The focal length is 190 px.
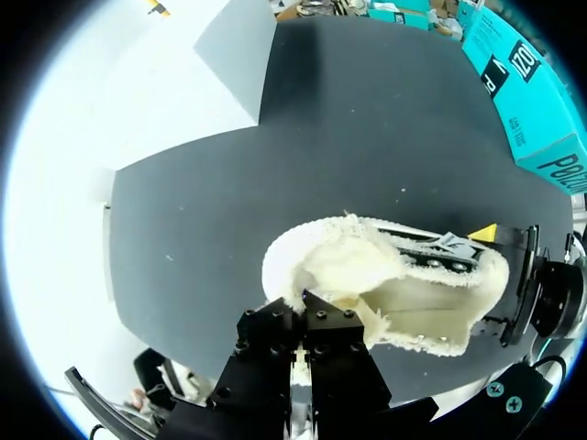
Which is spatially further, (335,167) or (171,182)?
(171,182)

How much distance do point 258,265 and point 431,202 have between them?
0.204 meters

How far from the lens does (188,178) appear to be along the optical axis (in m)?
0.232

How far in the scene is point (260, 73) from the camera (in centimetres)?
19.6

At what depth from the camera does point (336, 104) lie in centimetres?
19.9

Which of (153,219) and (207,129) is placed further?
(153,219)

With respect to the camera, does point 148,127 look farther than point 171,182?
No

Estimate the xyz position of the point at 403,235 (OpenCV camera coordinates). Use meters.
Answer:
(0.096, 0.009, 0.161)

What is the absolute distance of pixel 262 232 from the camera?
0.207 m

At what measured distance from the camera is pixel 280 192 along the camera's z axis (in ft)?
0.676

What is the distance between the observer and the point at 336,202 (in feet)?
0.638

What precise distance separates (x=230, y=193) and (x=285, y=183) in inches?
2.67

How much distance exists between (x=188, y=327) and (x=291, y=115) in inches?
12.91

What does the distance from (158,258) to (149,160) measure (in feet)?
0.559

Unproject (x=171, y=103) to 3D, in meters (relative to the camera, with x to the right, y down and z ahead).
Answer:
(-0.129, -0.123, 0.135)

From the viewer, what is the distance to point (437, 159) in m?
0.174

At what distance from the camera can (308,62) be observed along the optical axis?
0.682ft

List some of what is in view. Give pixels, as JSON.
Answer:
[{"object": "fuzzy cream tongue", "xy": [344, 266]}]
